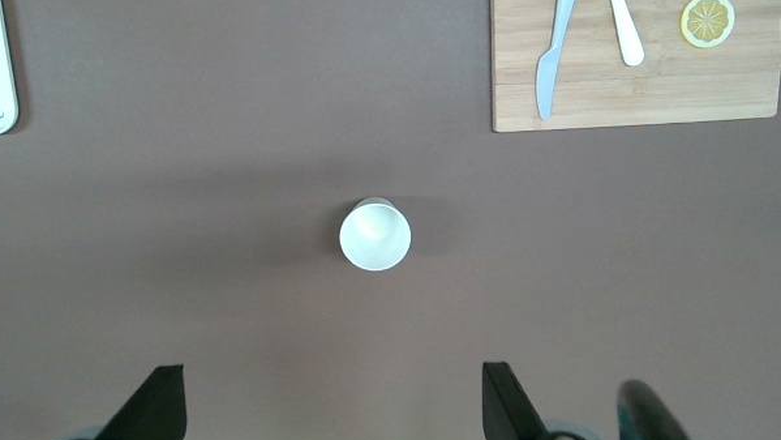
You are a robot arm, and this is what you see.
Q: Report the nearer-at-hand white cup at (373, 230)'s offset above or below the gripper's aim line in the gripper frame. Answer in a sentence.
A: Shift 3.8cm down.
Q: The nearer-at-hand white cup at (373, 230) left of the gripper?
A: No.
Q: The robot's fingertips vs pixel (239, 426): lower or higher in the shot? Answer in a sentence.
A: In the shot, the robot's fingertips appear higher than pixel (239, 426).
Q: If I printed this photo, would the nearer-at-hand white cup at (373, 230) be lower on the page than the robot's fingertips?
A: No.
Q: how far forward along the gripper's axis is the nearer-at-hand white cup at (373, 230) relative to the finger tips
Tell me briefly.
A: 41.8cm more.
